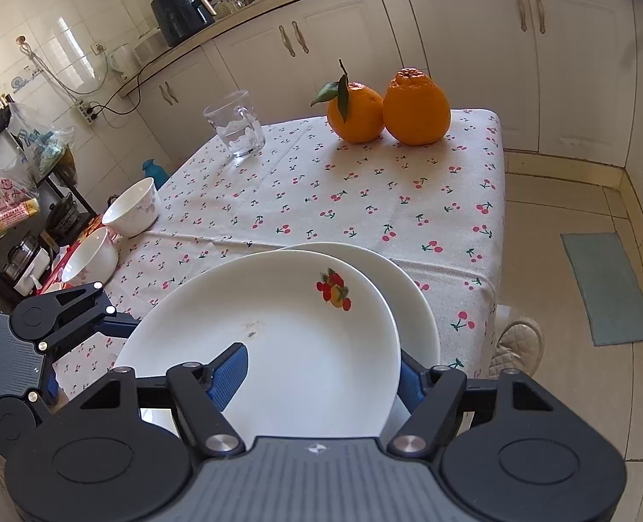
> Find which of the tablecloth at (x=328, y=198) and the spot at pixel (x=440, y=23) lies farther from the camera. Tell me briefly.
The spot at pixel (x=440, y=23) is the farther one.
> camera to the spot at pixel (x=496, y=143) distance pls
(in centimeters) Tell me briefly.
It's roughly 31.4 cm from the lens.
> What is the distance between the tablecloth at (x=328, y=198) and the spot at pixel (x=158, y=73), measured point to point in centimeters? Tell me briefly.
Approximately 158.2 cm.
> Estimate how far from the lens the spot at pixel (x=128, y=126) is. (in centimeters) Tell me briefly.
Roughly 155.9 cm.
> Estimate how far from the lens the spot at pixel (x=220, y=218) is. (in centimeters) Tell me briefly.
Around 38.2 cm.
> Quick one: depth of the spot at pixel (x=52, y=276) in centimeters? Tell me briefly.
The camera is 60.7 cm from the spot at pixel (x=52, y=276).
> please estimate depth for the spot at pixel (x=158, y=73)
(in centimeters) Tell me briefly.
Approximately 129.2 cm.
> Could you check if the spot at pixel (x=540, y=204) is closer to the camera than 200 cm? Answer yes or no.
yes
